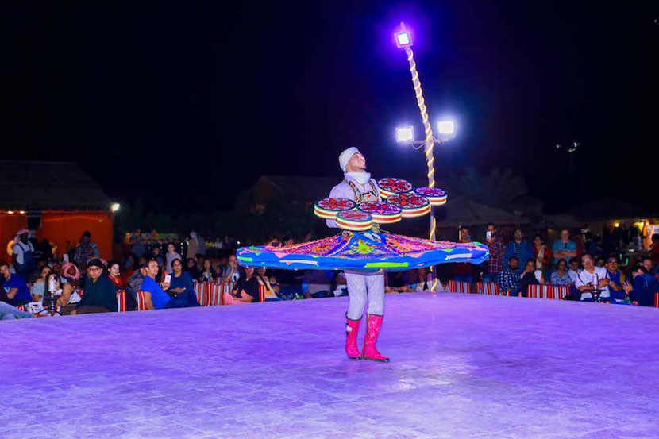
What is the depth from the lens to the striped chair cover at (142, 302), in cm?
1107.0
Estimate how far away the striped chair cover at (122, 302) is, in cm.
1091.4
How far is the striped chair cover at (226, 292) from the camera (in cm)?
1278.1
